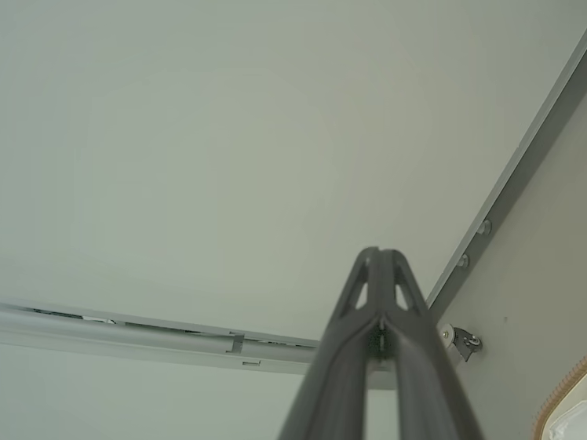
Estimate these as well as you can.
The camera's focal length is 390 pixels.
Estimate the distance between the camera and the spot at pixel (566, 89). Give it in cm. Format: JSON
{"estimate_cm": 57.9}
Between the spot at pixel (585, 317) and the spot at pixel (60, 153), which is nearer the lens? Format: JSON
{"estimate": "spot at pixel (585, 317)"}
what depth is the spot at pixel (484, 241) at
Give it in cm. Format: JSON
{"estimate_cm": 74.7}
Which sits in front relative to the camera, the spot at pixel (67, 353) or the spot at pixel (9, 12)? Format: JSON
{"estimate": "spot at pixel (9, 12)"}
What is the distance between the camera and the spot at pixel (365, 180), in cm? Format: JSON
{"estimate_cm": 65.1}
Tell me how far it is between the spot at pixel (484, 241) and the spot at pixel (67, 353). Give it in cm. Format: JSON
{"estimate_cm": 80.6}
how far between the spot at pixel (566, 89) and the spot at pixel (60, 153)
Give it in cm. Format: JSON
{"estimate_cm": 83.2}
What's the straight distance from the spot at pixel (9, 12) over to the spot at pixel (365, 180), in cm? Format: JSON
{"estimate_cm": 53.5}
